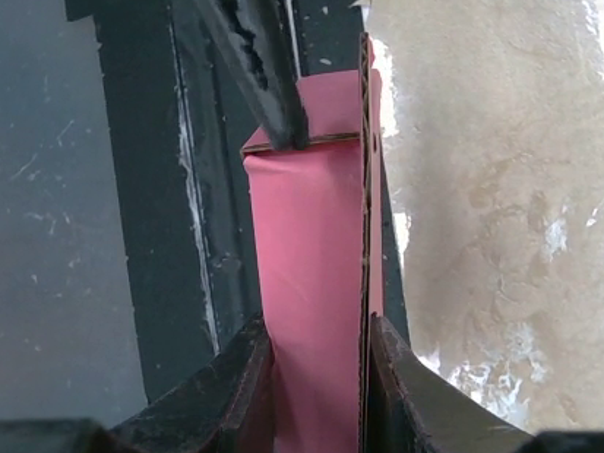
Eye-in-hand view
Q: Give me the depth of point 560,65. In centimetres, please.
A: 25.2 centimetres
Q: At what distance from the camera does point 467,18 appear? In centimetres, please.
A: 26.7 centimetres
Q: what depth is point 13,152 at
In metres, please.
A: 0.355 metres
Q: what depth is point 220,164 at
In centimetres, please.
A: 30.8 centimetres
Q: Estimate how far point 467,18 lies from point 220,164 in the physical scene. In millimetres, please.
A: 142 millimetres
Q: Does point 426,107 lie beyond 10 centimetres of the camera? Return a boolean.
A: true
